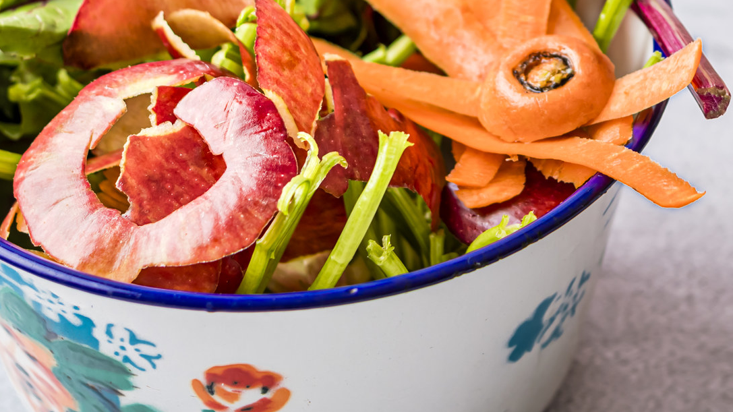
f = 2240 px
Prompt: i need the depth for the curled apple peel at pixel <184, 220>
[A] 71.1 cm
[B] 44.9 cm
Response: B

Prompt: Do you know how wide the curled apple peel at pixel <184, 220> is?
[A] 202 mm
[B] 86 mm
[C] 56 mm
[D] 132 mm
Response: C

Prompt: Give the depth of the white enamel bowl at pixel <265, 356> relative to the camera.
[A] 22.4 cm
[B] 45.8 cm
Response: B

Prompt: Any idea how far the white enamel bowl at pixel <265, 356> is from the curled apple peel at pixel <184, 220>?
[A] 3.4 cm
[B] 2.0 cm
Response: A

